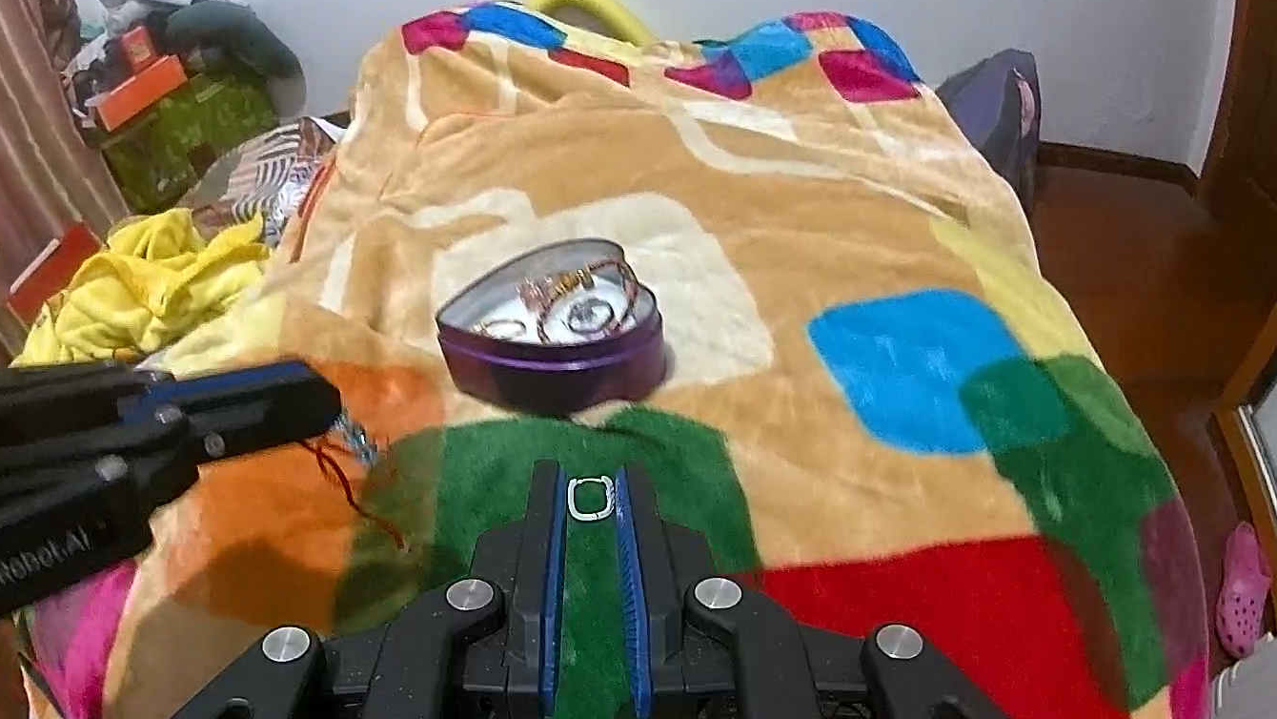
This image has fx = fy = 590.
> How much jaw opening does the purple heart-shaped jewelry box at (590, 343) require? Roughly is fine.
10 cm.
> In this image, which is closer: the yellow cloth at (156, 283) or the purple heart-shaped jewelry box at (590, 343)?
The purple heart-shaped jewelry box.
